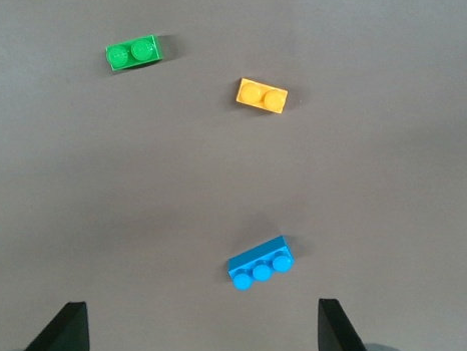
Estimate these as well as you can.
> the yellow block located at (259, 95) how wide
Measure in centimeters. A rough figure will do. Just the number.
3
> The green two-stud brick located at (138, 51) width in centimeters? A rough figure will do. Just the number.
3
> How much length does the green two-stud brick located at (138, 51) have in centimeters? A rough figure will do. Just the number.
7
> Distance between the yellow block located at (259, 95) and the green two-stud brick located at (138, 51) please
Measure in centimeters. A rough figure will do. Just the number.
16
